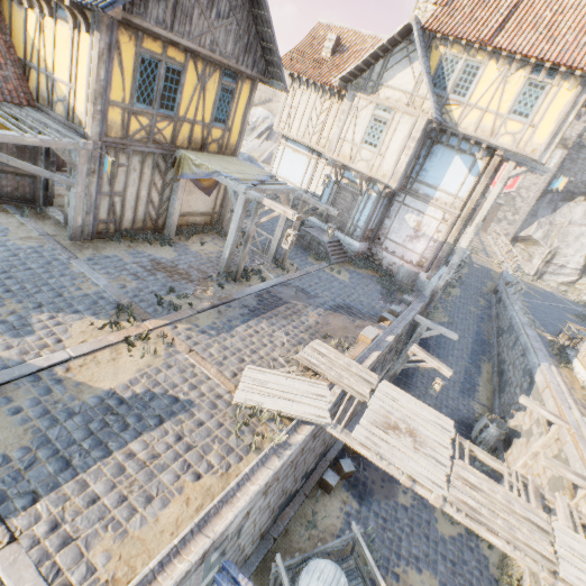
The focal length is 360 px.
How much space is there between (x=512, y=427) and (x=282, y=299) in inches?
423

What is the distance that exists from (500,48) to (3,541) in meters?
18.2

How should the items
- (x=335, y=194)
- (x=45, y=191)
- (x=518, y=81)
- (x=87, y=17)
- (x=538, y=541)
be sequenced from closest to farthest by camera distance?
1. (x=538, y=541)
2. (x=87, y=17)
3. (x=45, y=191)
4. (x=518, y=81)
5. (x=335, y=194)

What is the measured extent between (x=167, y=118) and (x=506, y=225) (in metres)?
45.9

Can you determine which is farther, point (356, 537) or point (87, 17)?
point (87, 17)

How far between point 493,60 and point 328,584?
17137 millimetres

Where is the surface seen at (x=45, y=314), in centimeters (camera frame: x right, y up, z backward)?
(-525, -46, -785)

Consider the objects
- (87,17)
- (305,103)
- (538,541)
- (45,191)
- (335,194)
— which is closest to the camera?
(538,541)

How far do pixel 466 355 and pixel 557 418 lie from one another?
26.4 ft

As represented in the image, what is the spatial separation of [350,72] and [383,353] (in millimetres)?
12229

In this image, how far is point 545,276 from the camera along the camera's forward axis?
139ft

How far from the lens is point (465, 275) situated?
26810mm

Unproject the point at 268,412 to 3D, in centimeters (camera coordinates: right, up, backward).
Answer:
(-48, -246, -745)

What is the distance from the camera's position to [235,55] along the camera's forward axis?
11.4 meters

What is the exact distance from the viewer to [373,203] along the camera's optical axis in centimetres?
1663

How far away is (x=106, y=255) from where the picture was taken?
1067cm

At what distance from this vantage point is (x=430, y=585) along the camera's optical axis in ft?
29.1

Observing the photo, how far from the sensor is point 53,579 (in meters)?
4.30

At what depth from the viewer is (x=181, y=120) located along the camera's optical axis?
11.4 m

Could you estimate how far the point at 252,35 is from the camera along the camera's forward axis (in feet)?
37.8

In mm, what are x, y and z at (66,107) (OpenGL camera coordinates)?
(-6036, 4980, -9777)

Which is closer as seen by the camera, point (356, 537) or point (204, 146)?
point (356, 537)
